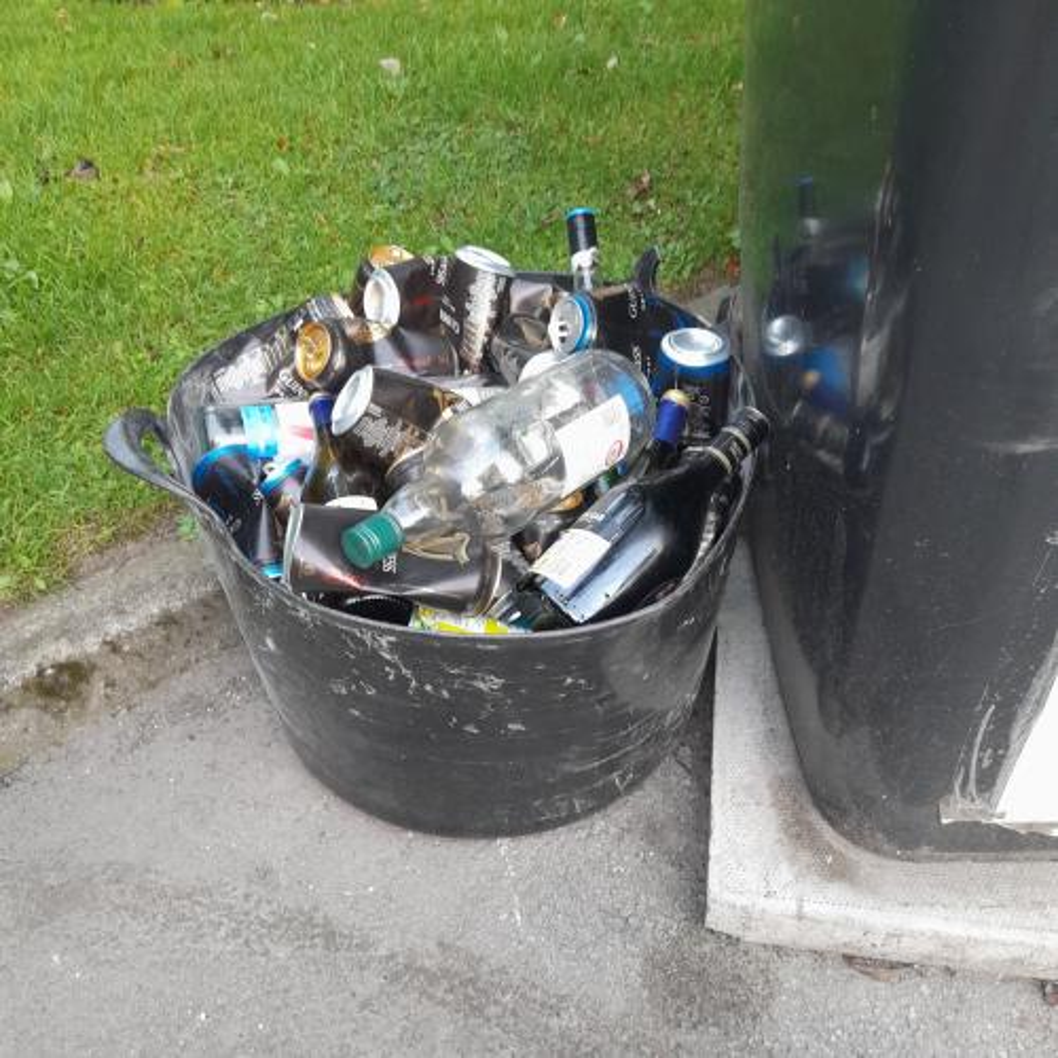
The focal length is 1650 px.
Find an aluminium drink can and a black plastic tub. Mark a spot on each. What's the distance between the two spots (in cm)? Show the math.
Aluminium drink can: pixel (616, 322), depth ≈ 137.0 cm
Black plastic tub: pixel (453, 686), depth ≈ 113.0 cm
Gap across the image ≈ 30.6 cm
Depth gap = 137.0 - 113.0 = 24.0 cm
Total distance = sqrt(gap across the image^2 + depth gap^2) = sqrt(30.6^2 + 24.0^2) = 38.9 cm
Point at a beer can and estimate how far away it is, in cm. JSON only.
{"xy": [390, 574], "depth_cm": 115.5}
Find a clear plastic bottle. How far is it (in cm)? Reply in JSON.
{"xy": [513, 458], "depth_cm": 122.5}
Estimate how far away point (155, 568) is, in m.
1.486
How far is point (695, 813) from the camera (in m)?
1.343
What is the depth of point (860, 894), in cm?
121.4
